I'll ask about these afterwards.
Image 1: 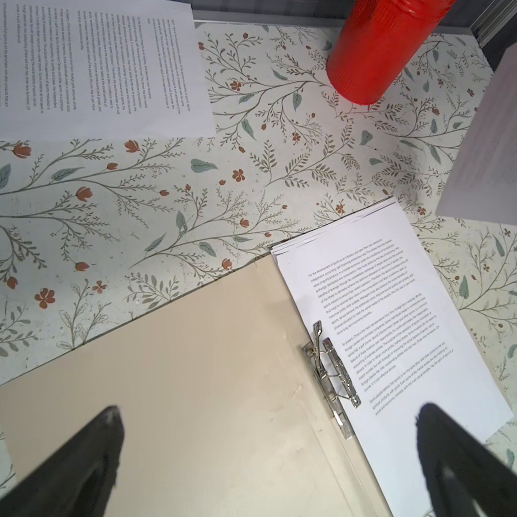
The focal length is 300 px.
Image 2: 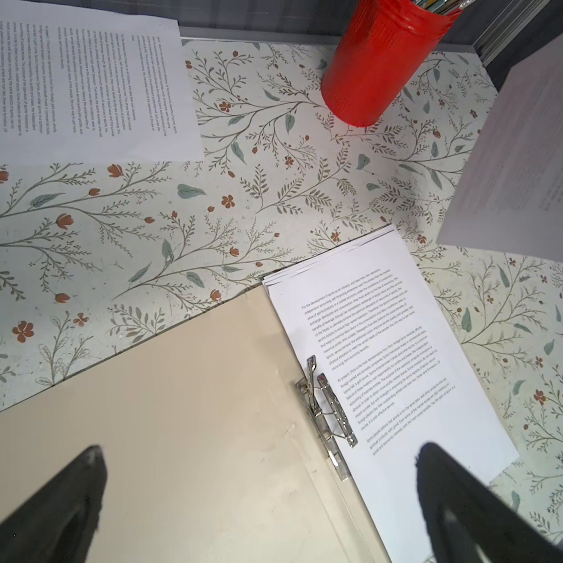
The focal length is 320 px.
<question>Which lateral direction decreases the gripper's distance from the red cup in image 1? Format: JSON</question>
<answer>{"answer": "right"}</answer>
